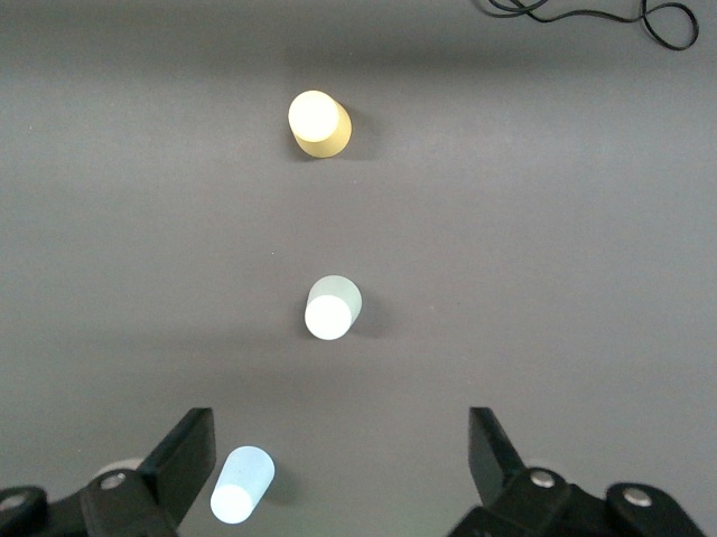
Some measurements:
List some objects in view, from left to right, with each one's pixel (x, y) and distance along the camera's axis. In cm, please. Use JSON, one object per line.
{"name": "light blue cylinder", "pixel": [247, 473], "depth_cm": 60.4}
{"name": "yellow cylinder", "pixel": [319, 125], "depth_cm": 48.9}

